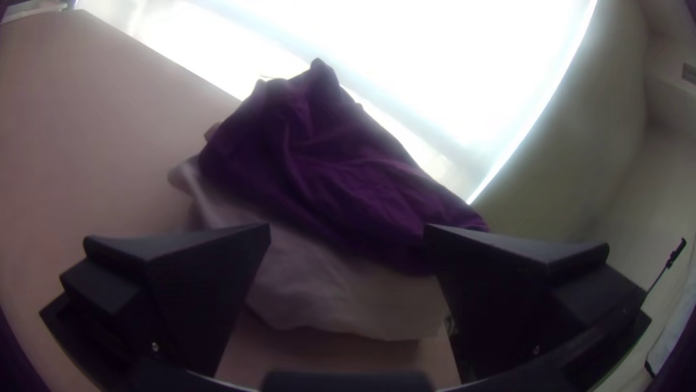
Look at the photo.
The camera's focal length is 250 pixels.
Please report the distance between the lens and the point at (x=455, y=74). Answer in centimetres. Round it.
about 62 centimetres
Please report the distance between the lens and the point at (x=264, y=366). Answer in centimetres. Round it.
about 13 centimetres
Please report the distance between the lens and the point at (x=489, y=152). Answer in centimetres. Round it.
about 72 centimetres
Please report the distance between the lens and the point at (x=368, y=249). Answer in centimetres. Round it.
about 20 centimetres
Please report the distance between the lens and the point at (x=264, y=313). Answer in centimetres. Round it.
about 16 centimetres
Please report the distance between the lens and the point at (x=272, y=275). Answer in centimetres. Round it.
about 16 centimetres
